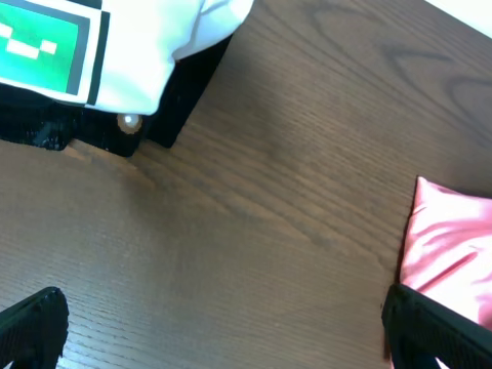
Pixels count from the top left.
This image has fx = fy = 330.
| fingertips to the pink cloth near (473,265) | 0.392 meters |
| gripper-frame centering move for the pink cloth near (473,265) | right: 0.280 meters and down: 0.167 meters |
